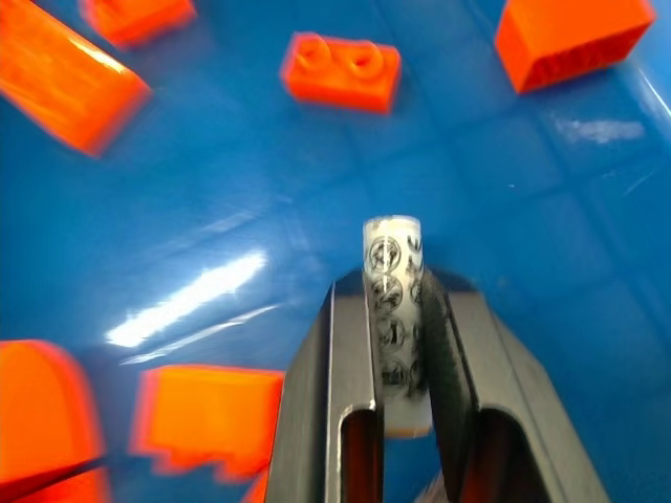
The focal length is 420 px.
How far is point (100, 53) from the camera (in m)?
0.135
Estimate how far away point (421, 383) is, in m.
0.088
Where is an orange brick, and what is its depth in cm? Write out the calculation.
Position in the image: (350, 73)
Endpoints: (335, 105), (345, 39)
Apparent span = √((345 − 335)² + (105 − 39)²) = 67 px
Actual span ≈ 2.0 cm
Depth = focal length × actual span / apparent span = 420 × 2.0 / 67 = 12.5 cm
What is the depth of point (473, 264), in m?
0.114
